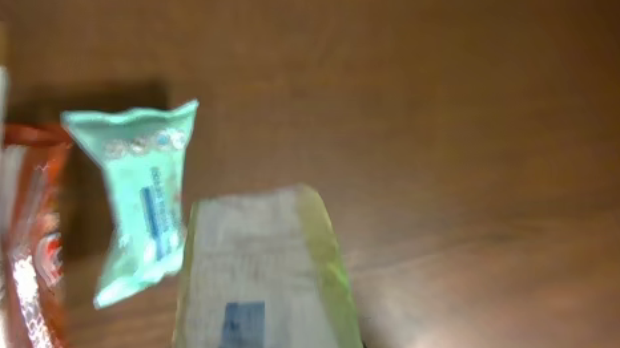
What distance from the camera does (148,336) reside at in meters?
0.32

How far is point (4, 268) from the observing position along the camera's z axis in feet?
0.81

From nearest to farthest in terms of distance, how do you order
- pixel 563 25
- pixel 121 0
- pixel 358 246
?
pixel 121 0, pixel 358 246, pixel 563 25

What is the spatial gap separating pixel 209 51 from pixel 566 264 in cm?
46.9

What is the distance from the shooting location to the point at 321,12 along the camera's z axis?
1.209 feet

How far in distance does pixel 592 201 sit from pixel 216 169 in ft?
1.52

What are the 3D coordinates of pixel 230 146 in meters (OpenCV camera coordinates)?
(-0.063, -0.022, 0.338)

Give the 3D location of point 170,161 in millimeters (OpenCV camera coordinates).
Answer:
(-91, -8, 274)

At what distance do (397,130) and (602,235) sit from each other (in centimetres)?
33.1

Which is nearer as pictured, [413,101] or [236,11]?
[236,11]

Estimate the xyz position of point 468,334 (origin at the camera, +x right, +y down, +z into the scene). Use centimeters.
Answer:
(16.1, 16.4, 46.3)

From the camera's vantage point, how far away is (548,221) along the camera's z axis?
20.13 inches

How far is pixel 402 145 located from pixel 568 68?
0.834ft

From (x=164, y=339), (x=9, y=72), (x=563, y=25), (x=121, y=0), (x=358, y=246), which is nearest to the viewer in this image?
(x=9, y=72)

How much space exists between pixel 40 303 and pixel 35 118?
0.12 meters

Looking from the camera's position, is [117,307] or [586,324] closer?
[117,307]

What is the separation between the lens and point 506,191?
47.9cm

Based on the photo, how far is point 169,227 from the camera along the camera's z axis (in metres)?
0.27

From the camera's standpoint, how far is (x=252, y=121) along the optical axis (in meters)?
0.34

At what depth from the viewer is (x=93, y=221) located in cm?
29.6

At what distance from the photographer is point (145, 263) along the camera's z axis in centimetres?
27.1

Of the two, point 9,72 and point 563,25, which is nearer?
point 9,72

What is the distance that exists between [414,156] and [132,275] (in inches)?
10.72
